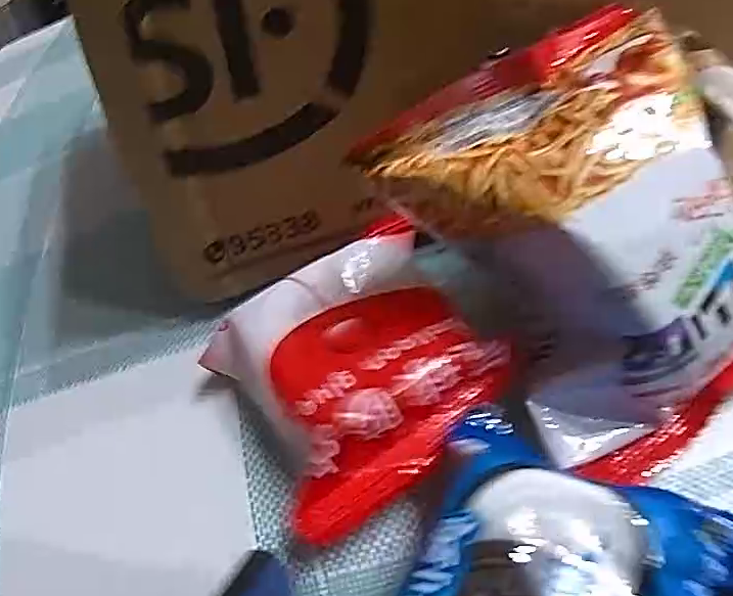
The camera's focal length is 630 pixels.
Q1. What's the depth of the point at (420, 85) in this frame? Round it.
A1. 15 cm.

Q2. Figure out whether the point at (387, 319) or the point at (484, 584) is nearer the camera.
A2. The point at (484, 584).

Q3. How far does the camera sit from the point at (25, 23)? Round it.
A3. 137 cm.

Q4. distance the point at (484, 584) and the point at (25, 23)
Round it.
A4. 177 cm.

